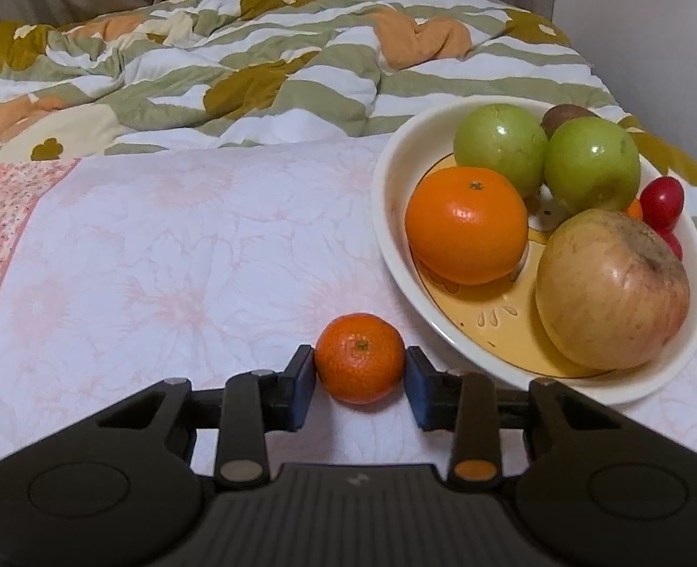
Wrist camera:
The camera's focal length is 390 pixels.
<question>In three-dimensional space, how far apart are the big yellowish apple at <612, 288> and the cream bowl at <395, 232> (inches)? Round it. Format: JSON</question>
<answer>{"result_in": 4}</answer>
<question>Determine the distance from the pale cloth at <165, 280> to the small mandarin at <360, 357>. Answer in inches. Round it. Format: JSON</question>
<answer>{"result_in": 5}</answer>
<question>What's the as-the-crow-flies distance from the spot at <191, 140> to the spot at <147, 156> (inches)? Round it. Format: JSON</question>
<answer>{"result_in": 12}</answer>
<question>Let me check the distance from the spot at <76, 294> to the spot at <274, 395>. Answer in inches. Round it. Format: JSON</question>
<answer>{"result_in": 7}</answer>
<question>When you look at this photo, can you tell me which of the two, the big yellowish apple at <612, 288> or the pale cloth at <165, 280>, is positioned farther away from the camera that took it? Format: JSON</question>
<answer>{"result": "pale cloth"}</answer>
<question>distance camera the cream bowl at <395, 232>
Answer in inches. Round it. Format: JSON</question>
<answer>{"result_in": 7}</answer>
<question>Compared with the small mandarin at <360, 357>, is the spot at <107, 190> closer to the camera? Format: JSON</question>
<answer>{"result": false}</answer>
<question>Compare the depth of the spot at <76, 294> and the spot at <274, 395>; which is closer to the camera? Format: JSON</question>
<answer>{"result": "spot at <274, 395>"}</answer>
